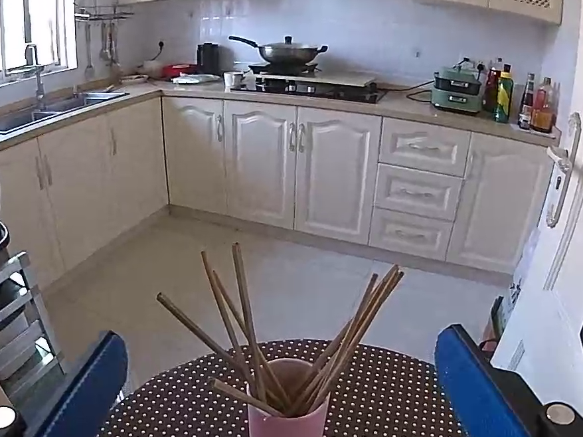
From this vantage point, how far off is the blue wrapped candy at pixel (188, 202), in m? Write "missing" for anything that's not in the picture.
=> missing
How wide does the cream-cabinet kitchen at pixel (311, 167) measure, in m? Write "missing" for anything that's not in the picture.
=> Around 0.38 meters
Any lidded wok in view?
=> Yes
